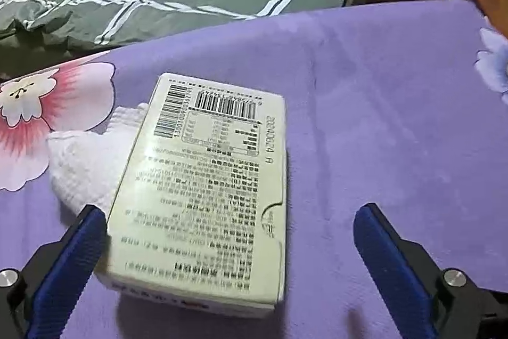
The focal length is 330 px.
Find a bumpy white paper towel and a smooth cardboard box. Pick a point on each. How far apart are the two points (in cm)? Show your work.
Bumpy white paper towel: at (79, 160), depth ≈ 16.8 cm
Smooth cardboard box: at (207, 187), depth ≈ 13.8 cm
Offset across the image ≈ 7.3 cm
Depth offset = 16.8 − 13.8 = 3.0 cm
Distance = √(offset across the image² + depth offset²) = √(7.3² + 3.0²) = 7.9 cm
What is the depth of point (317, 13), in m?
0.268
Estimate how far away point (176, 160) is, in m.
0.144
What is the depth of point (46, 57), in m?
0.812
